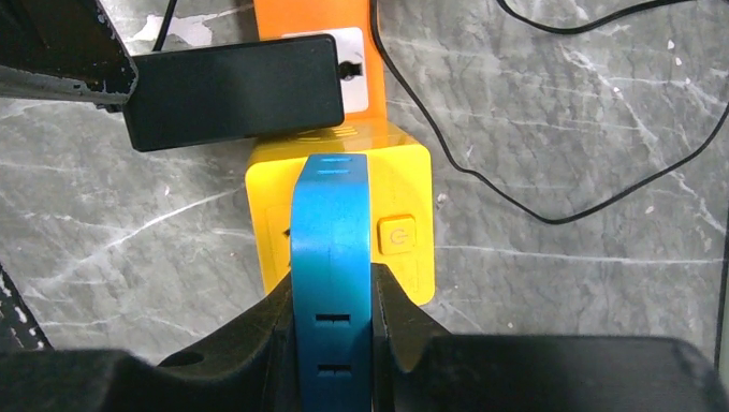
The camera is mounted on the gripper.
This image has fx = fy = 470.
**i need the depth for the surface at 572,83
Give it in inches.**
approximately 9.6in

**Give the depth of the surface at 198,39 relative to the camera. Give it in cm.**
approximately 20.9cm

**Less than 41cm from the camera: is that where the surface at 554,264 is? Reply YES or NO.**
YES

